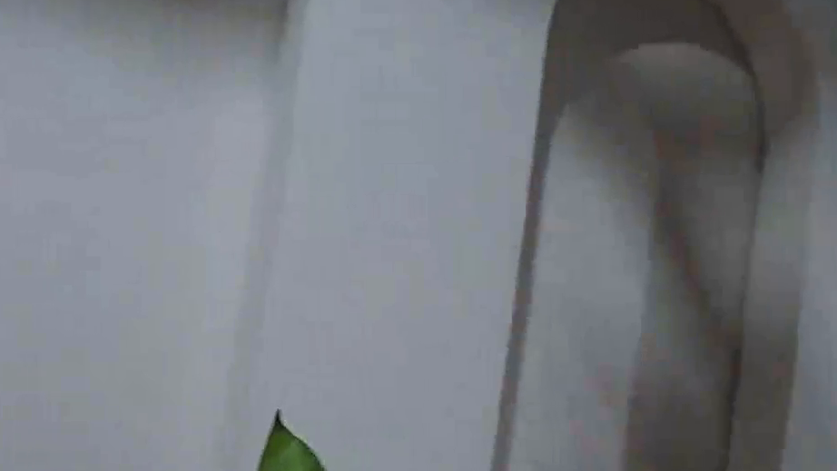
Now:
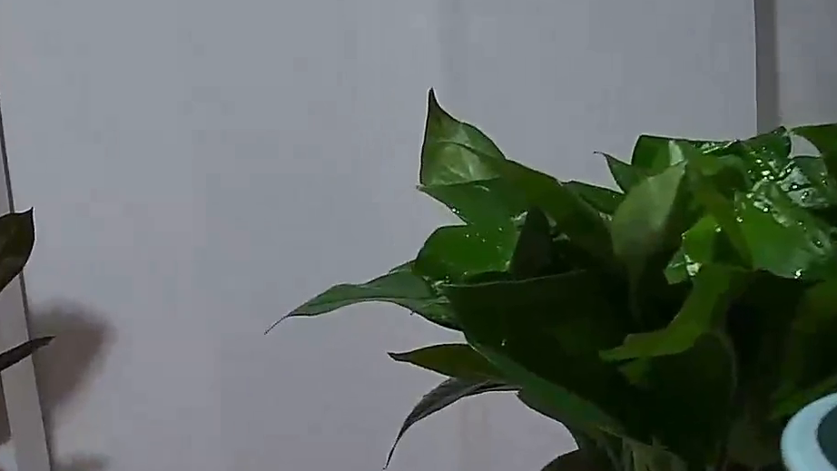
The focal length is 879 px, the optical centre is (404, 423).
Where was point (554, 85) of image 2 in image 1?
[337, 346]
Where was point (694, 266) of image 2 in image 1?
out of view
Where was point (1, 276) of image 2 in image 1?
out of view
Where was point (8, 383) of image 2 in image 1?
out of view
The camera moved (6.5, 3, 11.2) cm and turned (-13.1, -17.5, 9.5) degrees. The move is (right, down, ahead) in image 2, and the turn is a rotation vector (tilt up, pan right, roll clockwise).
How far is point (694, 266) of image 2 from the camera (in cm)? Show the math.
Match in image 1: out of view, so can't triangulate
Depth by eye ≈ 27.3 cm
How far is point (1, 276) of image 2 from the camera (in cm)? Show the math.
Match in image 1: out of view, so can't triangulate
Depth by eye ≈ 137.5 cm
